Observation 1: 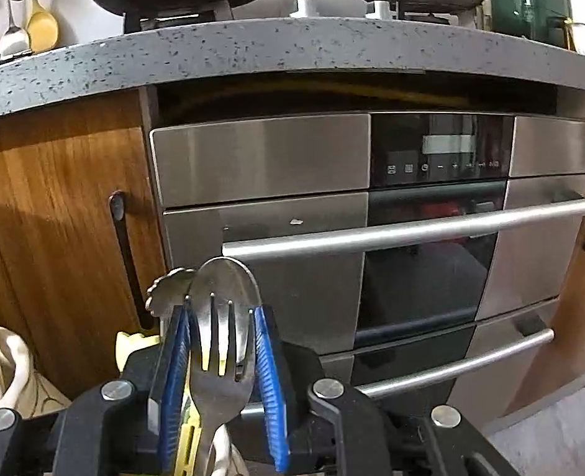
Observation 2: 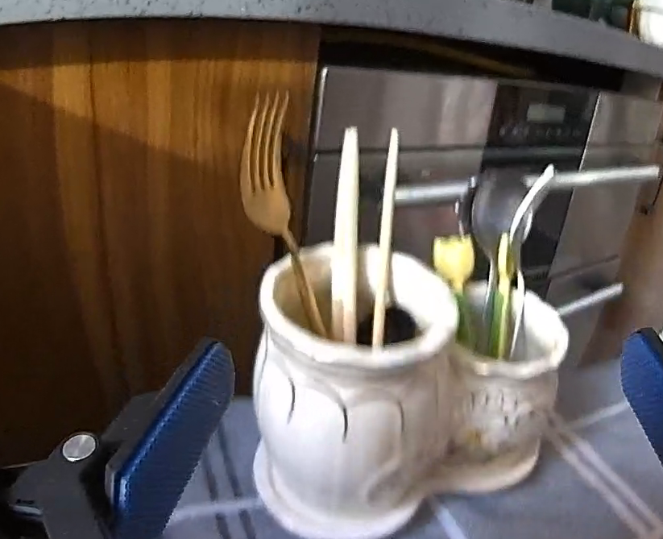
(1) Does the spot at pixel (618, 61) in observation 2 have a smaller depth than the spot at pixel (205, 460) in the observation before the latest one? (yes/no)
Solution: no
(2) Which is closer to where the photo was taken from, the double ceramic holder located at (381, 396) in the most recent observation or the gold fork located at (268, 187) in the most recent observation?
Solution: the double ceramic holder
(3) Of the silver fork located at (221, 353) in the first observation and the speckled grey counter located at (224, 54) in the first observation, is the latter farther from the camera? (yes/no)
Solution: yes
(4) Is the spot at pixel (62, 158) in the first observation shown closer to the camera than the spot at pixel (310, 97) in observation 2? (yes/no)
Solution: yes
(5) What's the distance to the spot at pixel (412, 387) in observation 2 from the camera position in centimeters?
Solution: approx. 19.7 cm
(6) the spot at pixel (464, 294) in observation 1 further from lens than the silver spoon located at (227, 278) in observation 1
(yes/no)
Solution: yes
